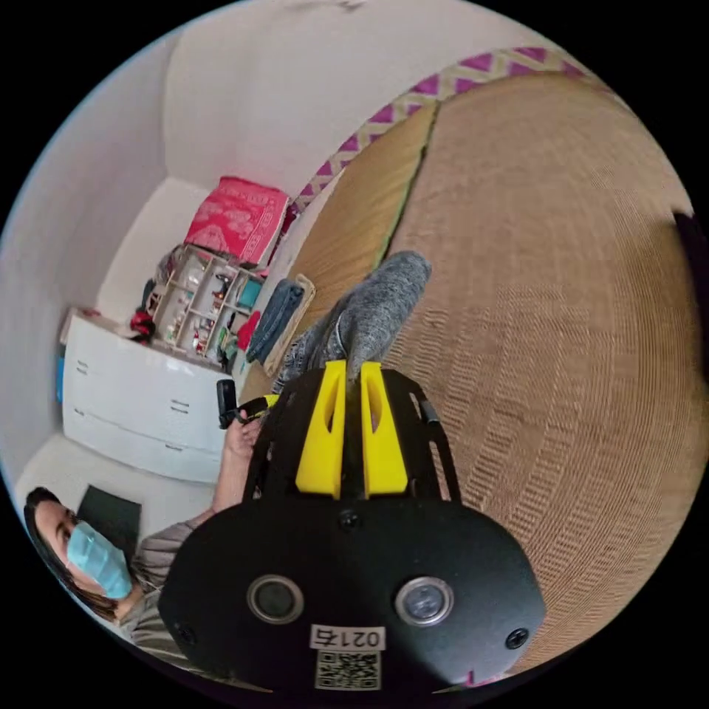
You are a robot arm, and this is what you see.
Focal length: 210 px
real distance the surface at (224, 216) to the surface at (365, 269) (meters): 2.92
the surface at (195, 324) camera range (meters): 2.95
range to the surface at (235, 201) (meters): 2.14
farther item, the surface at (259, 204) vs the surface at (365, 269): surface at (259, 204)
the surface at (224, 216) camera depth (meters): 2.17
